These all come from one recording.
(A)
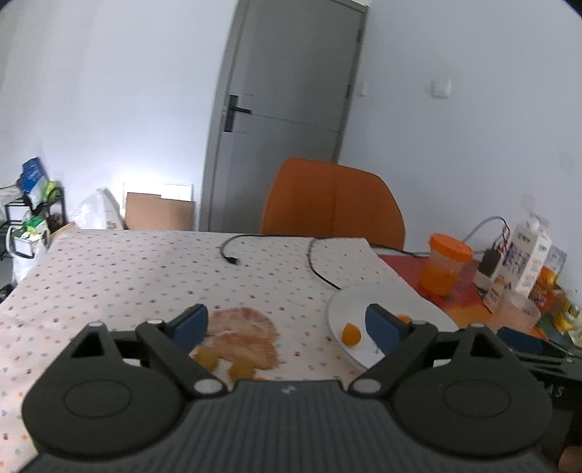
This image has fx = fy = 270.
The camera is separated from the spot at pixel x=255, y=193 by one hundred seventy-five centimetres.
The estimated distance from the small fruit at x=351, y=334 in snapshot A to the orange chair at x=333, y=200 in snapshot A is fifty-nine centimetres.
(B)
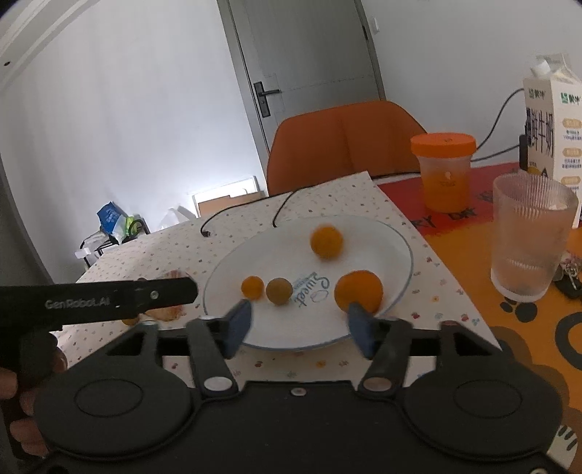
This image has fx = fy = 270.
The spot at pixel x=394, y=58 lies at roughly one hundred seventeen centimetres from the camera.
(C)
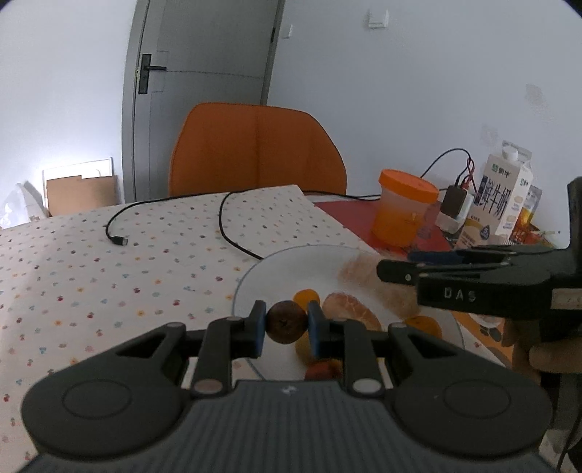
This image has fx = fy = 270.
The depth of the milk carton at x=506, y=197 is thirty-three centimetres.
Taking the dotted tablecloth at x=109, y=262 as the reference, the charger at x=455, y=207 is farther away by twenty-five centimetres.
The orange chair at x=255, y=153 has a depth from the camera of sixty-eight centimetres.
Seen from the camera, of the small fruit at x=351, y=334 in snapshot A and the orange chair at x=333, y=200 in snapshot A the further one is the orange chair.
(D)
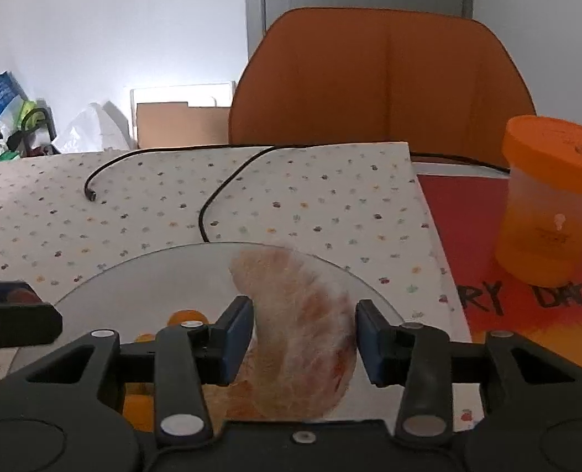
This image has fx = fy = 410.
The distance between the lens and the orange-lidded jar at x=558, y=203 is twenty-three centimetres.
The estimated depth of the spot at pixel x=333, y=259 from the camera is thirty centimetres.
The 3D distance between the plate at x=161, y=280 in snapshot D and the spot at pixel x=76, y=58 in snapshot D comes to one hundred seventy-seven centimetres.
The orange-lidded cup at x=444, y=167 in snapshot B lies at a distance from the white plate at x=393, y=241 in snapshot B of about sixteen centimetres.
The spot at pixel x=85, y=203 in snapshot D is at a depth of thirty-eight centimetres.
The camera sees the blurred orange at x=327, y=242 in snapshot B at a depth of thirty centimetres.
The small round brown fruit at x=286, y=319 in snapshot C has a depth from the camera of thirteen centimetres.
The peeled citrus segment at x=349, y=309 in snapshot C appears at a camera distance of twenty-four centimetres.
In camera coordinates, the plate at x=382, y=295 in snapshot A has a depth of forty centimetres.
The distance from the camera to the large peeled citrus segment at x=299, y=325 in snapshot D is thirteen centimetres.
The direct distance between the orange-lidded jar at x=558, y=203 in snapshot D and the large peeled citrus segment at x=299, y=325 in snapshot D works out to twenty-one centimetres.
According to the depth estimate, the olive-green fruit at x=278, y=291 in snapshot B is twenty-six centimetres from the camera.
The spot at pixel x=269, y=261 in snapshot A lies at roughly forty-nine centimetres from the camera.
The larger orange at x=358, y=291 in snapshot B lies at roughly twenty-one centimetres from the camera.
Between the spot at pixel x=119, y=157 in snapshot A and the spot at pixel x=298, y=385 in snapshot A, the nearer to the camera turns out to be the spot at pixel x=298, y=385 in snapshot A.
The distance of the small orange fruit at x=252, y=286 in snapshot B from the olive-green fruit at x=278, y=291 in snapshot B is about three centimetres.
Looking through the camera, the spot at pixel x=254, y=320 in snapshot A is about thirty-two centimetres away.
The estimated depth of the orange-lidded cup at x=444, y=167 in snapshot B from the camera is thirty-three centimetres.
